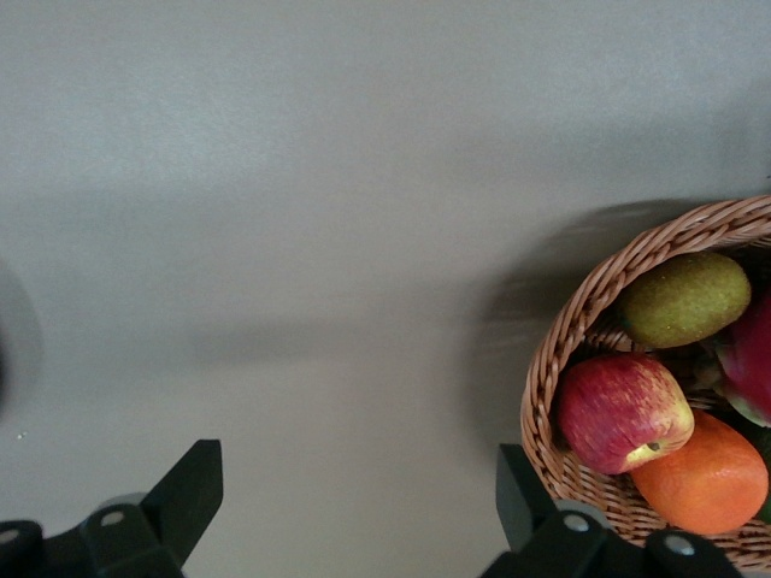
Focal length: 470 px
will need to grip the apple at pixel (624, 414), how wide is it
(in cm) Just about 6.9 cm.
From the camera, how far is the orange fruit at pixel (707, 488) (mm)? The camera is 273 mm from the orange fruit at pixel (707, 488).
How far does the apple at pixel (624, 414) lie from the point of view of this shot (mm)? Depth: 252 mm.
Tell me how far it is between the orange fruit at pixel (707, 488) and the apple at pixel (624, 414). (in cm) Around 8.0 cm.
